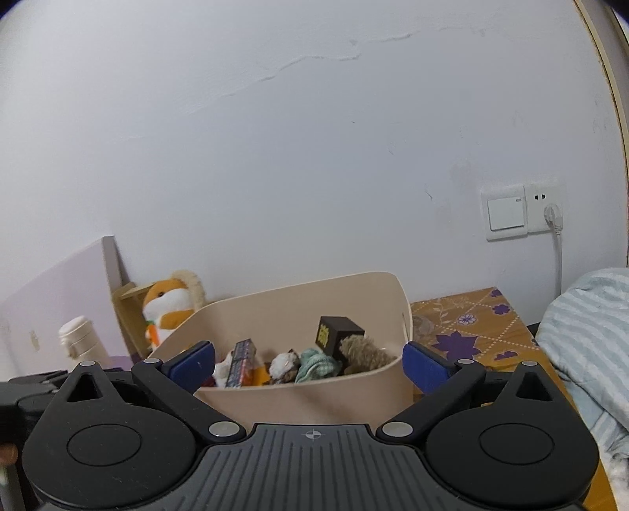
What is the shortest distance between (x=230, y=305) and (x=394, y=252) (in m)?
0.283

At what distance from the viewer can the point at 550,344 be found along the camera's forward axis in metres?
0.291

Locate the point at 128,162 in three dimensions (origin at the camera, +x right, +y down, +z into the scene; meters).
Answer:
(-0.412, -0.253, 0.526)

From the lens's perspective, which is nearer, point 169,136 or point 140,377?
point 140,377

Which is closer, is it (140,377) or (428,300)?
(140,377)

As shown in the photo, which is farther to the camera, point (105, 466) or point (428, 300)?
point (428, 300)

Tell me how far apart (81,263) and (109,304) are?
6.57 inches

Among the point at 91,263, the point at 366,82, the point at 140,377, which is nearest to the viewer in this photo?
the point at 140,377

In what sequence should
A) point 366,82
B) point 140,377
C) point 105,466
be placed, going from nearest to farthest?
point 105,466
point 140,377
point 366,82

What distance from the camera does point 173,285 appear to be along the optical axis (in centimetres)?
46.2

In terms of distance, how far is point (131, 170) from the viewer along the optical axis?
1.744 feet

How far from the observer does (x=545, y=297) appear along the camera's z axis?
1.462ft

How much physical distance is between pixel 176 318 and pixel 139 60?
0.572 metres

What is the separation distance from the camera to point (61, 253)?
0.688 metres

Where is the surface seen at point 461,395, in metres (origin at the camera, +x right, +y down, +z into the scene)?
(0.041, 0.033, 0.069)

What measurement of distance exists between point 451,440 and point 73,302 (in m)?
0.942

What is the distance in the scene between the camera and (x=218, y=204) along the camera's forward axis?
1.707ft

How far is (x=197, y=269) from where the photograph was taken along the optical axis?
584mm

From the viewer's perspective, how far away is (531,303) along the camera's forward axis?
45.7cm

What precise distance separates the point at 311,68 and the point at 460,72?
0.814ft

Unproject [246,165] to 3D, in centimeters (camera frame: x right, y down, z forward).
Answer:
(-11.7, -19.6, 48.3)

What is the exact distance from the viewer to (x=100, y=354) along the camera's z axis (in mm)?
360

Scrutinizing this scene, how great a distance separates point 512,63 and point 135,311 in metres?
0.934
